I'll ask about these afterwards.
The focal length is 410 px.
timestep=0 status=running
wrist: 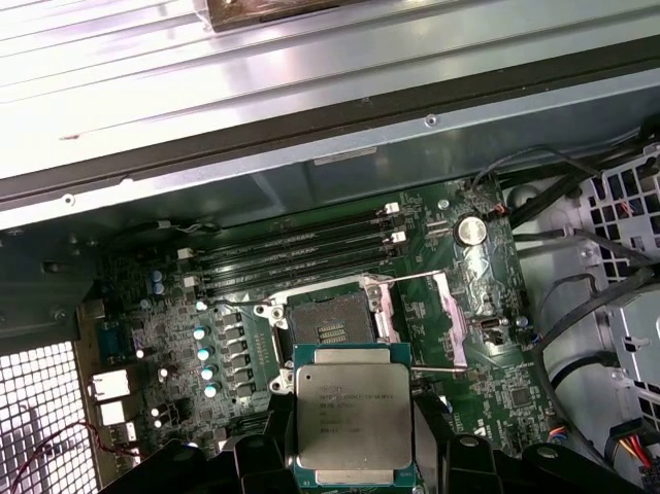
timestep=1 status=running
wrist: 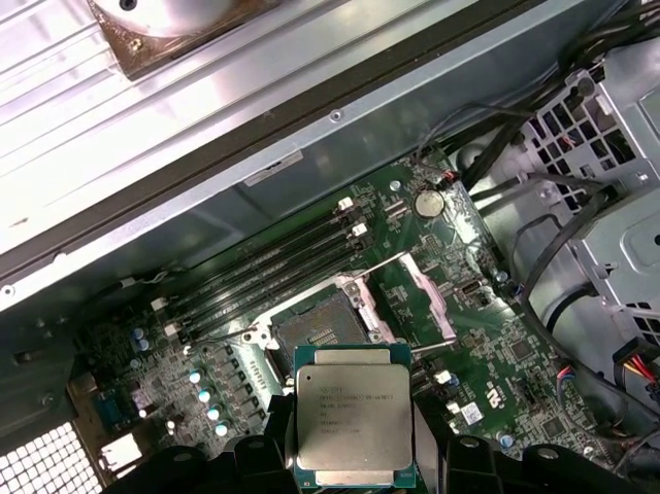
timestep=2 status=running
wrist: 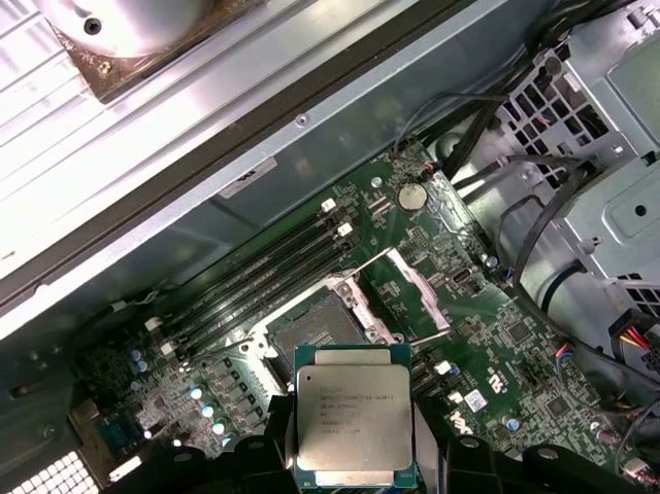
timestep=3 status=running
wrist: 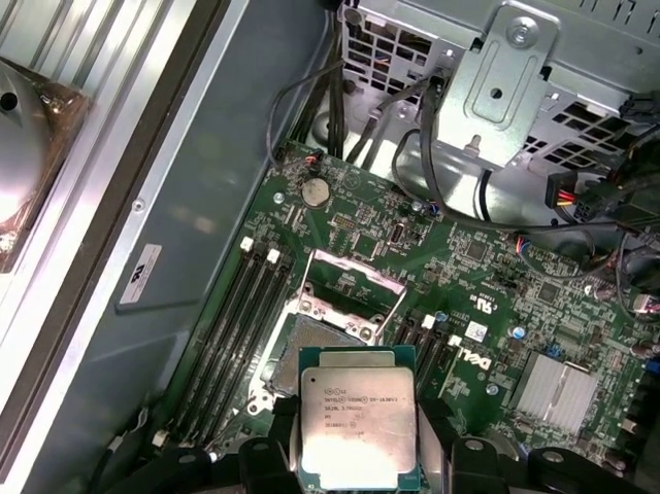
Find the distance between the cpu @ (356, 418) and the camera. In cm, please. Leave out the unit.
14.6
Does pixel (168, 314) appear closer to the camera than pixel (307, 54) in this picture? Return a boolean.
true
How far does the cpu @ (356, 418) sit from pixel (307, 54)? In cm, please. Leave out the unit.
24.2
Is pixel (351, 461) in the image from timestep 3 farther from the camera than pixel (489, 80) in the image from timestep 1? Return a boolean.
false
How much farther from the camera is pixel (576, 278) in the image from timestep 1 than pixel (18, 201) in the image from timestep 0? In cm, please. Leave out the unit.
15.0
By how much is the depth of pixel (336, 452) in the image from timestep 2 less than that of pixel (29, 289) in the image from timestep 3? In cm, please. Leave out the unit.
17.6
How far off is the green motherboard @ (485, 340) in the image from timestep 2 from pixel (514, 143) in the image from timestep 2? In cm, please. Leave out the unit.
14.9
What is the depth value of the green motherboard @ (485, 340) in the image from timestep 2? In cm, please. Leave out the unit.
29.0
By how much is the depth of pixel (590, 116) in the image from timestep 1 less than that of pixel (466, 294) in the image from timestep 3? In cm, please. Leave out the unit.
5.5
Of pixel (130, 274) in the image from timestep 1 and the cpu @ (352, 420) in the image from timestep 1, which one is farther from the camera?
pixel (130, 274) in the image from timestep 1
